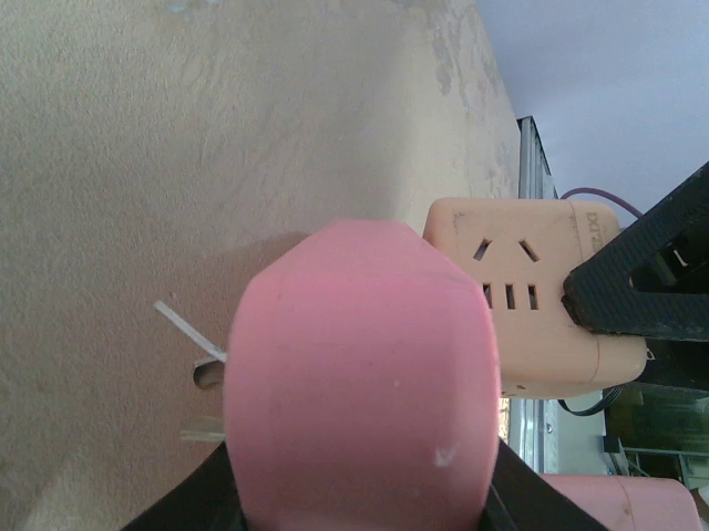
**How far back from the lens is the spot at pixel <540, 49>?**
About 570 millimeters

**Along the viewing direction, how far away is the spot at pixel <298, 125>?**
About 176 millimeters

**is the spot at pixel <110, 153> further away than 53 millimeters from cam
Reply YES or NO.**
YES

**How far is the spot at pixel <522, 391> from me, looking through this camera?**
About 137 millimeters

